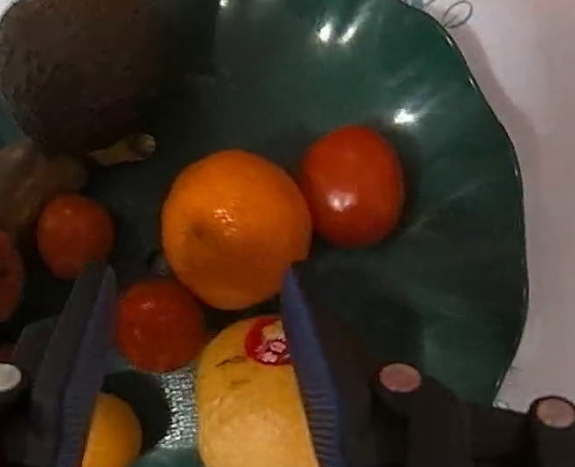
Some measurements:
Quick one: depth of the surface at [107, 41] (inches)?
roughly 5.7 in
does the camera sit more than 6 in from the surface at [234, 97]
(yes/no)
yes
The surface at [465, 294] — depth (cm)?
roughly 16.0 cm
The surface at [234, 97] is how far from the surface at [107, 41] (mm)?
roughly 57 mm
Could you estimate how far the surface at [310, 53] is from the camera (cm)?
roughly 18.5 cm
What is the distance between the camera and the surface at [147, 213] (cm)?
roughly 19.1 cm
